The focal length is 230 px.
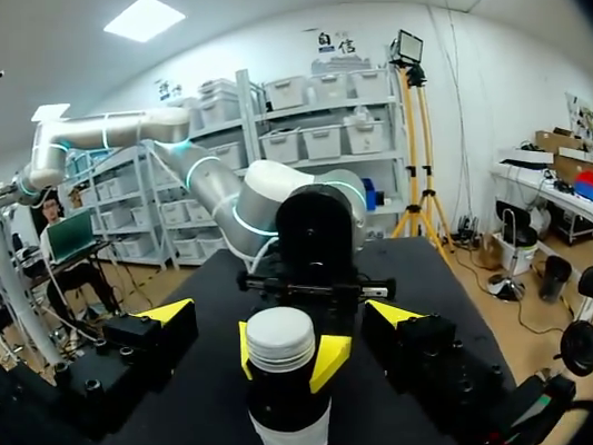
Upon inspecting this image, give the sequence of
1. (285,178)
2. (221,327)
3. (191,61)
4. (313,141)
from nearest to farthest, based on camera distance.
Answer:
(285,178) → (221,327) → (313,141) → (191,61)

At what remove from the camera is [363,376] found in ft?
0.865

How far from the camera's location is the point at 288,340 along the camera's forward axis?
112 millimetres

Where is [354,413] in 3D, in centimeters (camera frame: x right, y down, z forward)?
(7.5, 23.1, 20.9)

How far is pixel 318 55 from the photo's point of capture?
1883mm

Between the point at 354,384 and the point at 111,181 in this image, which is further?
the point at 111,181

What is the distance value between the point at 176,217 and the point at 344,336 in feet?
7.422

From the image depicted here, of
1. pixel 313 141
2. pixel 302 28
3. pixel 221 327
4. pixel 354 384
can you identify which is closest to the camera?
pixel 354 384

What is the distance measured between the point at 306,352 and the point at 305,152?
173.3 cm

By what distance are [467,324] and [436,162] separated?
2111 millimetres

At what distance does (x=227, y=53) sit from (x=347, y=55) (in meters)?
1.293

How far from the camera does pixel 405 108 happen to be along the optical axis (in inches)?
55.26

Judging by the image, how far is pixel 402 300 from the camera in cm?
40.3

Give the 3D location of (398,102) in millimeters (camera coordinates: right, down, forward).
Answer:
(755, -862, 1430)

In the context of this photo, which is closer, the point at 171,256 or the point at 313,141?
the point at 313,141

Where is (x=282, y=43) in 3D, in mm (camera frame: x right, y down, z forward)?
(-115, -1834, 1898)

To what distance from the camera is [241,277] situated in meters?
0.219

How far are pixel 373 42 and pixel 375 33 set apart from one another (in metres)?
0.119

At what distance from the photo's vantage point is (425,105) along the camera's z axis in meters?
1.656

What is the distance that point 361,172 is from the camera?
2109mm

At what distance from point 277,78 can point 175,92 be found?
132.4 cm

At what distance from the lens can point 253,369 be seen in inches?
4.67
